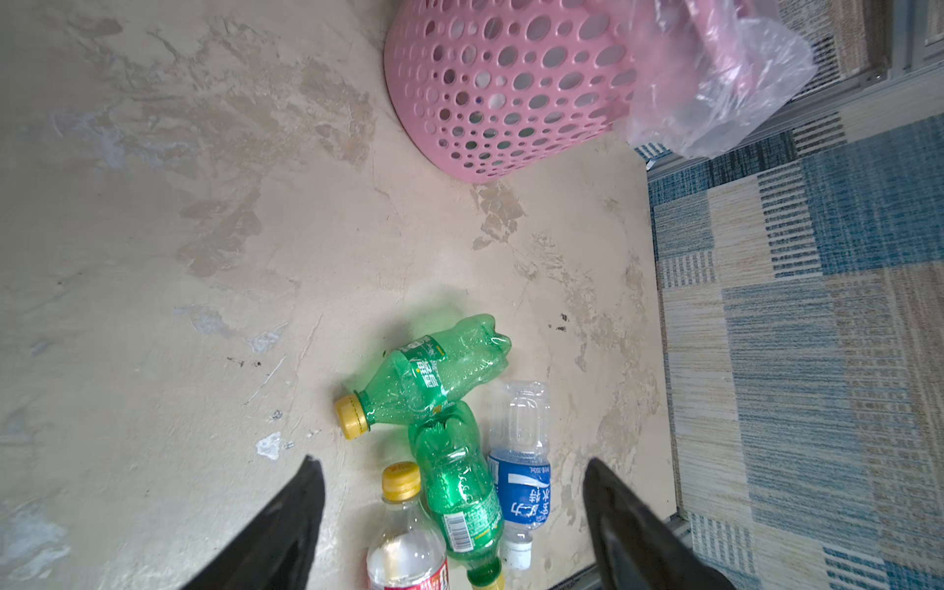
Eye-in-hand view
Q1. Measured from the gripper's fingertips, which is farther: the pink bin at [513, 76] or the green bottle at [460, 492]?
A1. The pink bin.

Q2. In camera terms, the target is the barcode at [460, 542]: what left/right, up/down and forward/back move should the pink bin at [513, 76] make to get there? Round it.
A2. Left 4 cm, down 34 cm, forward 2 cm.

